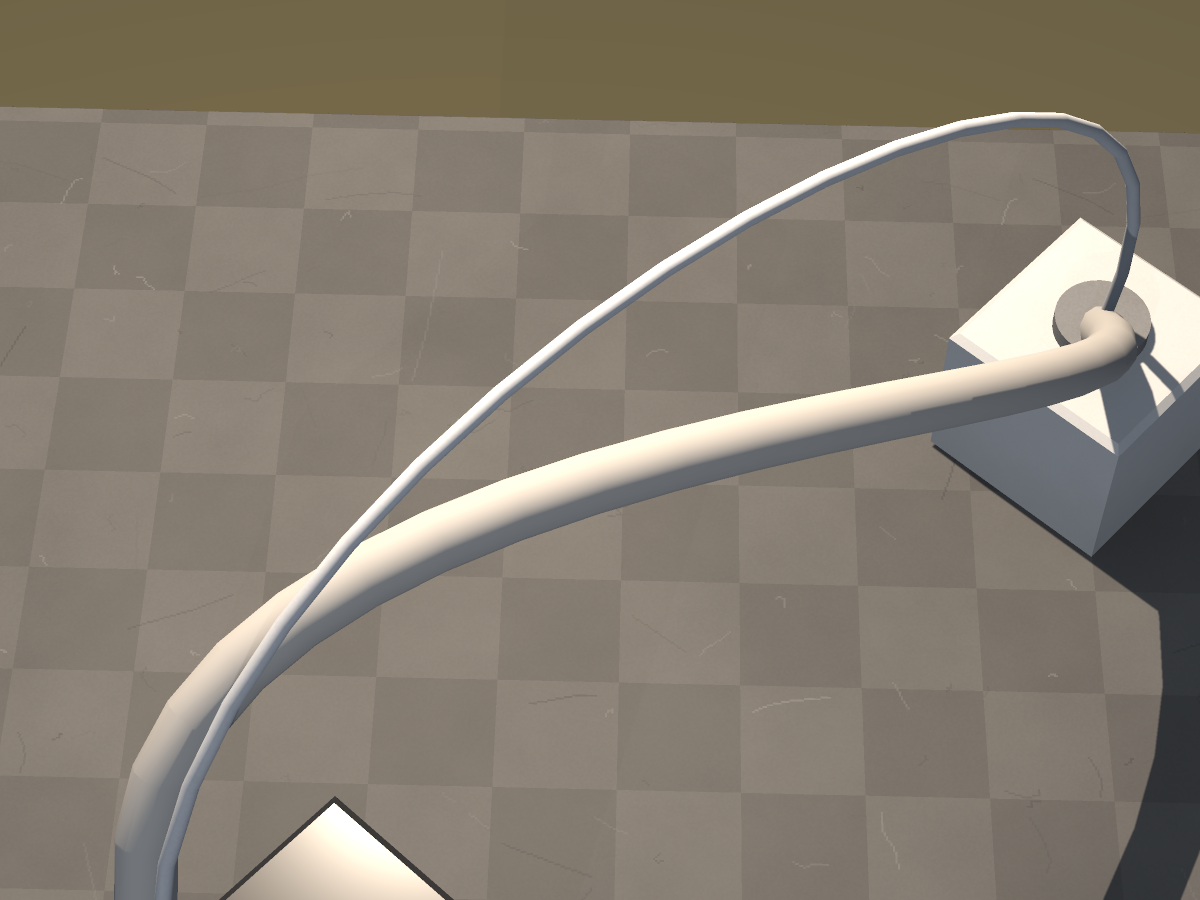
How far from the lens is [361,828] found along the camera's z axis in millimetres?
630

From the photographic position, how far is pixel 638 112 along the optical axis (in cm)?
205.5

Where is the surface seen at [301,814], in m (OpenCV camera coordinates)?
(-0.078, 0.095, 0.752)

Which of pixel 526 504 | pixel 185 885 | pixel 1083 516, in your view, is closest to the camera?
pixel 526 504

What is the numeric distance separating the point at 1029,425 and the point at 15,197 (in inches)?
12.42

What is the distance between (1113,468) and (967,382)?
0.437 ft

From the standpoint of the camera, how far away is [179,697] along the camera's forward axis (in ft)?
1.850

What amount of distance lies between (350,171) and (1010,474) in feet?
0.740

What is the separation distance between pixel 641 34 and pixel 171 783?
5.192 feet

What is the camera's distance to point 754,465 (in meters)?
0.604

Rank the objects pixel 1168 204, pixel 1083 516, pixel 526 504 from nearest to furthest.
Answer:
pixel 526 504 → pixel 1083 516 → pixel 1168 204

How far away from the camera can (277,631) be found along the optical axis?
543 mm

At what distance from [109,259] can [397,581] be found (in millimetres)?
321

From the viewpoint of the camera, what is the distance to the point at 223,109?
2.053 metres

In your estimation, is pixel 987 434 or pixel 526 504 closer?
pixel 526 504

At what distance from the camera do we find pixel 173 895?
57.7cm

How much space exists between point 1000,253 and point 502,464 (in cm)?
16.7

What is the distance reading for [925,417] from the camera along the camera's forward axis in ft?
2.075

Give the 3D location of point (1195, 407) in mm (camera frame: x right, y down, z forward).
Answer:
(163, -12, 789)

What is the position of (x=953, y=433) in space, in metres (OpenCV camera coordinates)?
(0.099, -0.005, 0.809)

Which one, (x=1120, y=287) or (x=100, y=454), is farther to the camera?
(x=100, y=454)

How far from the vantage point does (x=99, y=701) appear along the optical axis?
771 millimetres

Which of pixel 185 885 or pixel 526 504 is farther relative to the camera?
pixel 185 885
